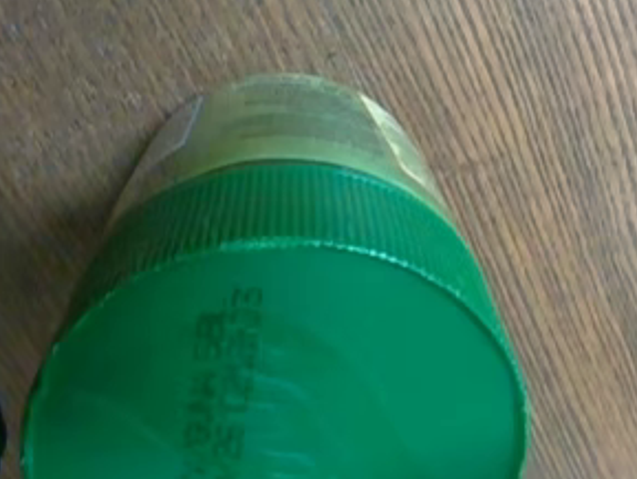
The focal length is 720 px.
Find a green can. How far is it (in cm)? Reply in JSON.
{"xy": [281, 394], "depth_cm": 8.9}
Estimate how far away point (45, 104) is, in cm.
15.7
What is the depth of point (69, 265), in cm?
16.9
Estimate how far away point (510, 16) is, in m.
0.16
